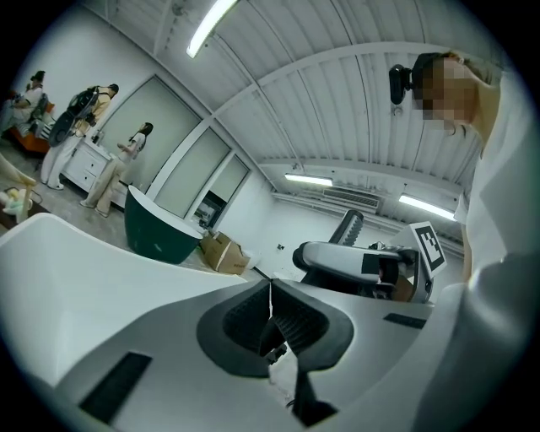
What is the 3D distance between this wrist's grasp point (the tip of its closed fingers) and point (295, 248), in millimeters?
3573

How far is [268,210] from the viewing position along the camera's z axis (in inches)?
178.04

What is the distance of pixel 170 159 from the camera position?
2.098 metres

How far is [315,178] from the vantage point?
8.155 ft

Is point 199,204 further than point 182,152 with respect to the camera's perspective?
Yes

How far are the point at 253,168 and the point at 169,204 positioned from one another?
244.8 centimetres

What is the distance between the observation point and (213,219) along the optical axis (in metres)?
3.434

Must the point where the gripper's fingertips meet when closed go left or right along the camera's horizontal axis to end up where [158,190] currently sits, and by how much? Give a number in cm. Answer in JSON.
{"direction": "left", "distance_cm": 226.9}

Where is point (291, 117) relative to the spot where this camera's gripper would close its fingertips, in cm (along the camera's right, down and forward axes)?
(36.4, -171.8, 170.8)

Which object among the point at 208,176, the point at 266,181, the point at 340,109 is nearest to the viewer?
the point at 340,109

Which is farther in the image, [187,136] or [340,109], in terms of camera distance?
[187,136]

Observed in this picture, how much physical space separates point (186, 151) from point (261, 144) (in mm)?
1724

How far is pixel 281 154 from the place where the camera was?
2.894 metres

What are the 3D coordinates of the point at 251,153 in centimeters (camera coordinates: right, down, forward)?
(-48.2, -170.4, 326.1)

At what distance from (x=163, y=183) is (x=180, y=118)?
1.464 metres

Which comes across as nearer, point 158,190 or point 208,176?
point 158,190

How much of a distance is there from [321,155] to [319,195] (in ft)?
4.212

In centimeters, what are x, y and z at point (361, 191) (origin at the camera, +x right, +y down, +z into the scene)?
(189.9, -49.9, 227.0)

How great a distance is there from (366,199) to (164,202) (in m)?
4.351

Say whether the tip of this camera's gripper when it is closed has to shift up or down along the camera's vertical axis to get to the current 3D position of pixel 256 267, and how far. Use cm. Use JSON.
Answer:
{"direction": "down", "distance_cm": 158.9}

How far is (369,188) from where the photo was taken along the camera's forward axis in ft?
7.306

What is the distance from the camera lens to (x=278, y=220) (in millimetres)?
4175

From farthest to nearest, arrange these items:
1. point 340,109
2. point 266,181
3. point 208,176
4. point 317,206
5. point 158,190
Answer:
point 266,181 → point 317,206 → point 208,176 → point 158,190 → point 340,109

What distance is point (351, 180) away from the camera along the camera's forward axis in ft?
7.782

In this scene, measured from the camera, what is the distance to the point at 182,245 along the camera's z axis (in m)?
1.546

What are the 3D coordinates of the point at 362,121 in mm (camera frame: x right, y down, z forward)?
(1255, -1276, 1254)

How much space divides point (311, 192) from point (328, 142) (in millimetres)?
1737
